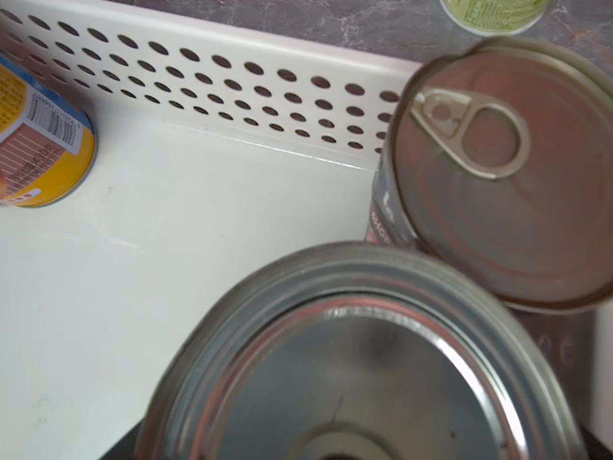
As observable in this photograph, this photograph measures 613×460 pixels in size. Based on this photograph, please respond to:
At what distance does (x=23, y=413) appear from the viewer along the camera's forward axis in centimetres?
21.0

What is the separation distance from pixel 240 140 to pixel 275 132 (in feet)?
0.090

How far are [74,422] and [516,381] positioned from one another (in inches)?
8.53

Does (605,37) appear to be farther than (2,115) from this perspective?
Yes

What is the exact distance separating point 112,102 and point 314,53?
0.153m

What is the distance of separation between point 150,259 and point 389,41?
0.191m

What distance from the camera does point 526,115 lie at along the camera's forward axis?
9.2 cm

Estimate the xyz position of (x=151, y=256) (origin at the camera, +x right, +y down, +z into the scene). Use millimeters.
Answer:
(-84, 13, 217)

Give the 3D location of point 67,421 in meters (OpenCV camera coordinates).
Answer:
(-0.117, 0.088, 0.205)

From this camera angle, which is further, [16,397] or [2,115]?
[16,397]

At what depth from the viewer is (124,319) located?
0.212m

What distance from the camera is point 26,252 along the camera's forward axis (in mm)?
229

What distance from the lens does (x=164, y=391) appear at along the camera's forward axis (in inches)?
2.94

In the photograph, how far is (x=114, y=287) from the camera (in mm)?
217

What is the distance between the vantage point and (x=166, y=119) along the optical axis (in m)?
0.233

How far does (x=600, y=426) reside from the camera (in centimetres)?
9.7

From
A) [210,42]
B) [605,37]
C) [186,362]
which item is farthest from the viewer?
[605,37]

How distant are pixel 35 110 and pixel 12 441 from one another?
0.502ft

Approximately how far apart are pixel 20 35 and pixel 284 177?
0.143m

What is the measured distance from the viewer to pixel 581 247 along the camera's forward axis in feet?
0.280

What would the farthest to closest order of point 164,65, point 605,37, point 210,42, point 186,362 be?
point 605,37
point 164,65
point 210,42
point 186,362

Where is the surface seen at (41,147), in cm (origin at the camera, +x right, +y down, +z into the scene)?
(-13.3, -4.0, 20.4)

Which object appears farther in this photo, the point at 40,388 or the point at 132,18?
the point at 40,388
